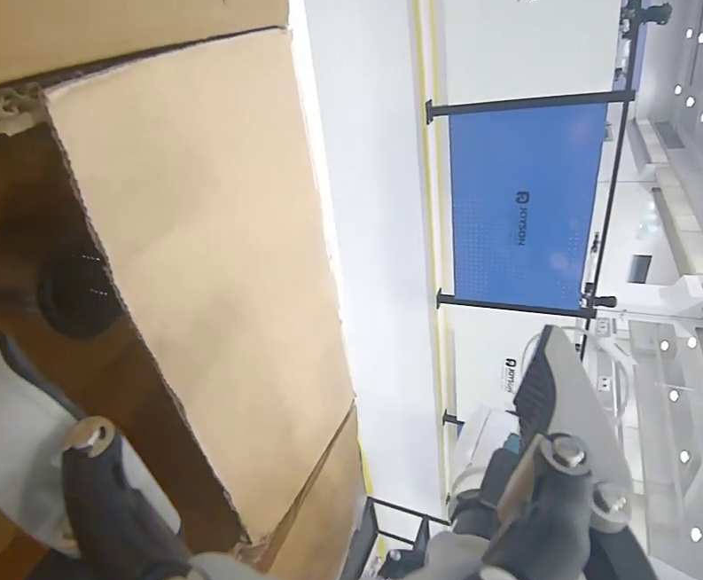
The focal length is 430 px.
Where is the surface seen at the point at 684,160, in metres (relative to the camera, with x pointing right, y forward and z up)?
(5.014, 6.414, 1.958)

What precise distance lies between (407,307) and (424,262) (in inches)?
15.24

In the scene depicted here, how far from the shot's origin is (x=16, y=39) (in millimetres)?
81

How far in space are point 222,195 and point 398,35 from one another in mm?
2576

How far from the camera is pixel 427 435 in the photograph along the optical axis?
143.50 inches

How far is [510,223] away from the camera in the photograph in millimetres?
3026

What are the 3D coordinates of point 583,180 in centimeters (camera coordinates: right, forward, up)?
(144.5, 268.8, 68.1)

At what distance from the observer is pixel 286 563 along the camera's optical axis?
0.739ft

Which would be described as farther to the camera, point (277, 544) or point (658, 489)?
point (658, 489)

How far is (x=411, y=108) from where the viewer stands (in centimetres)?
263.3

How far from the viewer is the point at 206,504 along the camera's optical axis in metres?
0.236

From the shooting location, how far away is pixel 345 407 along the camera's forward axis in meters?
0.283

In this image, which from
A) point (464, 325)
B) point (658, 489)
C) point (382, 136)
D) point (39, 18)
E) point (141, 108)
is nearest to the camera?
point (39, 18)

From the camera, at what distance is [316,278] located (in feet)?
0.742

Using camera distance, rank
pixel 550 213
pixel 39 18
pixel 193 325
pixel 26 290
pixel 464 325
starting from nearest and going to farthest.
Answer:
1. pixel 39 18
2. pixel 193 325
3. pixel 26 290
4. pixel 550 213
5. pixel 464 325

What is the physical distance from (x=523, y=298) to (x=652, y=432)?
13.495 feet

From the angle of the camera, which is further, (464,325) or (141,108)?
(464,325)

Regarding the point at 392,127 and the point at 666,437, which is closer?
the point at 392,127

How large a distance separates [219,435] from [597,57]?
283.8 cm

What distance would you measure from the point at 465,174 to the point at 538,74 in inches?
28.25

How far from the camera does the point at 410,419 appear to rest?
3.275 meters

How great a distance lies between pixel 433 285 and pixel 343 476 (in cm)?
323.3

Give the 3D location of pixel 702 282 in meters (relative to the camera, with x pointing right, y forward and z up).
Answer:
(4.922, 5.909, 0.113)
